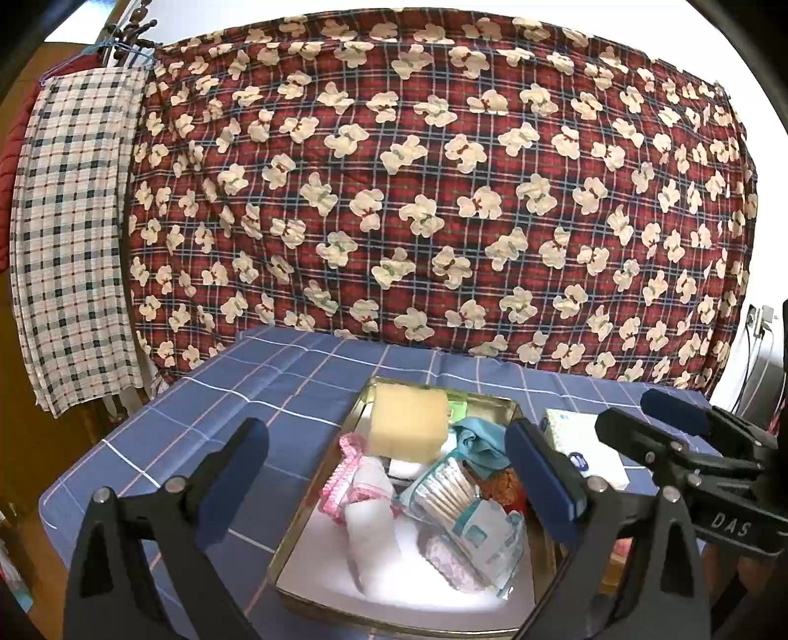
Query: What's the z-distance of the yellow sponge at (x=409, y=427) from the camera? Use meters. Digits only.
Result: 0.227
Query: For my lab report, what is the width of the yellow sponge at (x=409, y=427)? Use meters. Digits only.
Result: 0.062
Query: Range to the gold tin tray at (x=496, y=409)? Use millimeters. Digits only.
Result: 361
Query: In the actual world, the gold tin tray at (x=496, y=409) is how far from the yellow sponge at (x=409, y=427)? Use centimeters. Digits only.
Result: 18.4
